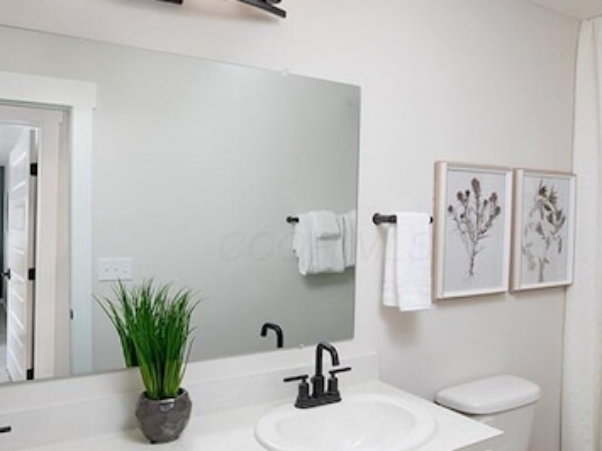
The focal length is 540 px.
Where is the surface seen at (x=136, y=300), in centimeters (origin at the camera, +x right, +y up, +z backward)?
(-44, -21, -149)

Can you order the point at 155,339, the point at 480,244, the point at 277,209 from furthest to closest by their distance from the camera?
the point at 480,244 → the point at 277,209 → the point at 155,339

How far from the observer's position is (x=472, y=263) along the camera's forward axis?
216 cm

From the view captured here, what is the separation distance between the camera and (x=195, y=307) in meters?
1.61

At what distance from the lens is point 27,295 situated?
57.3 inches

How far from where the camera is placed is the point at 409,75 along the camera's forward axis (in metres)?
2.01

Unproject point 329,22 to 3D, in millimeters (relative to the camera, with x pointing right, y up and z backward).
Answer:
(98, 670, -1820)

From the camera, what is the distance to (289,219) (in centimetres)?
178

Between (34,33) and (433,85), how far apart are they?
53.0 inches

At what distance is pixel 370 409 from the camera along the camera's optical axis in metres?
1.69

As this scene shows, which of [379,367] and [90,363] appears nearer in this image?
[90,363]

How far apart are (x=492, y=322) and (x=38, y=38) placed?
75.6 inches

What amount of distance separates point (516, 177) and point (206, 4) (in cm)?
145

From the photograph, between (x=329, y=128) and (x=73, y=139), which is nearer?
(x=73, y=139)

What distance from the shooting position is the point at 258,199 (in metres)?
1.72

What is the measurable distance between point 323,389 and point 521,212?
48.4 inches

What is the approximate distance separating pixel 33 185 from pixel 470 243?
5.12 feet

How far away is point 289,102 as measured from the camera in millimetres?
1759

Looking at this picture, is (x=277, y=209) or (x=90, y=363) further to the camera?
(x=277, y=209)

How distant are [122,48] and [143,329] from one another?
0.75m

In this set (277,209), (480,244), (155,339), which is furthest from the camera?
(480,244)

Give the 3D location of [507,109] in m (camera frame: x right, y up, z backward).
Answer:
(0.89, 0.49, -2.30)

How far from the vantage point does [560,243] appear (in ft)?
8.04
